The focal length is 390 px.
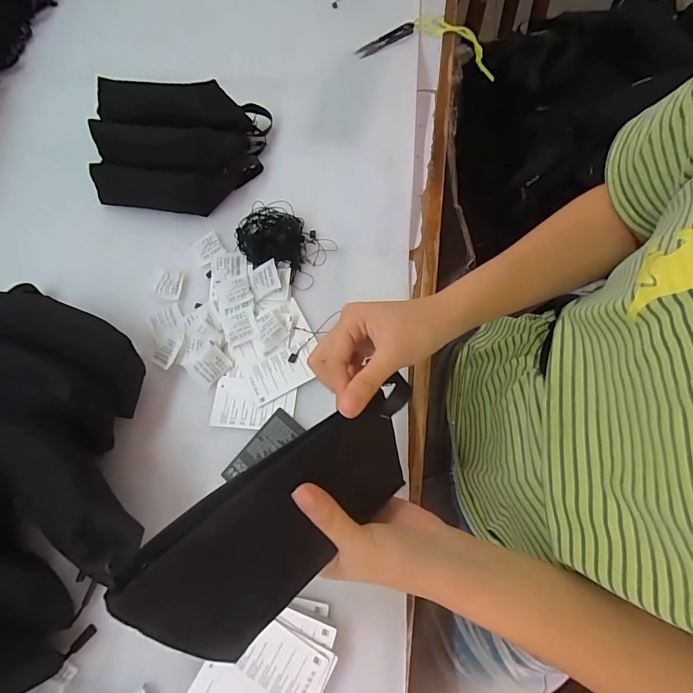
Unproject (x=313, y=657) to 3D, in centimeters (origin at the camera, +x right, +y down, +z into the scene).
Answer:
(-2.8, 25.9, 32.3)

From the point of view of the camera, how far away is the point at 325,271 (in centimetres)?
46.4

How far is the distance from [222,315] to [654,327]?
39.1 centimetres

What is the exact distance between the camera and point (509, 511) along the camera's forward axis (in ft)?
1.11

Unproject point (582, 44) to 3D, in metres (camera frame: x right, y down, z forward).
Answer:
(0.441, -0.566, 0.727)

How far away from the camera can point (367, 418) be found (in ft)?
0.90

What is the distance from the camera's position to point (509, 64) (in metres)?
0.76

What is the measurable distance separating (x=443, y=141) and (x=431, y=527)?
48.5cm

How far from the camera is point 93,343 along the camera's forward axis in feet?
1.27

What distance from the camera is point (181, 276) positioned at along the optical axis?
469 mm

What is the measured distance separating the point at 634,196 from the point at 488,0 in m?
1.08

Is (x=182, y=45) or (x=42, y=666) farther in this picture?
(x=182, y=45)

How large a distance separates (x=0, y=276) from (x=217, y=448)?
42.4 centimetres

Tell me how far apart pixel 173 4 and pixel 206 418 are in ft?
2.36

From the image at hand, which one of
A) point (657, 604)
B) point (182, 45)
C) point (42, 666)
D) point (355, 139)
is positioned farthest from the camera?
point (182, 45)

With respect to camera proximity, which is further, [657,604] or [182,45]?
[182,45]

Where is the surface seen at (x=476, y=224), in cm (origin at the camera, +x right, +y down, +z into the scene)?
(25.0, -23.5, 74.6)

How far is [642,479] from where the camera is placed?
230 millimetres

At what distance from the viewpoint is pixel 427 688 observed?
0.39 metres

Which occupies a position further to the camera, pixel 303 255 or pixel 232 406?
pixel 303 255

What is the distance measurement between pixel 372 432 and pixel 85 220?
1.745 ft

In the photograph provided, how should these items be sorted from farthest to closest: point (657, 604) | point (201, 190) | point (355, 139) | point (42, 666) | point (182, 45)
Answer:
point (182, 45)
point (355, 139)
point (201, 190)
point (42, 666)
point (657, 604)

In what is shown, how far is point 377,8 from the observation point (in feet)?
2.12
